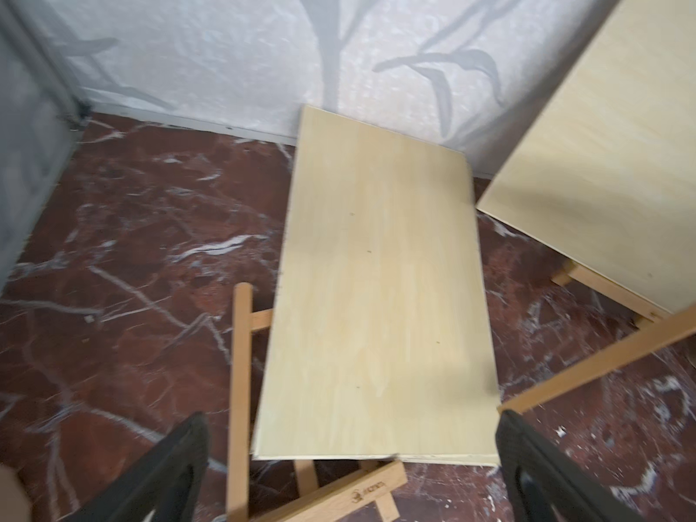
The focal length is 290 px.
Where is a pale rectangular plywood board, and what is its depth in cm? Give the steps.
Location: (380, 294)
Endpoints: (375, 458), (384, 129)
Size in the image = √((384 - 375)² + (458 - 129)²) = 329 px
Actual size ≈ 44.7 cm
Depth = focal length × actual size / size in the image = 290 × 44.7 / 329 = 39.4 cm
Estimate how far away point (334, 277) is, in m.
0.37
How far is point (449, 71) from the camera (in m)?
0.42
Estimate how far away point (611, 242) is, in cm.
42.6
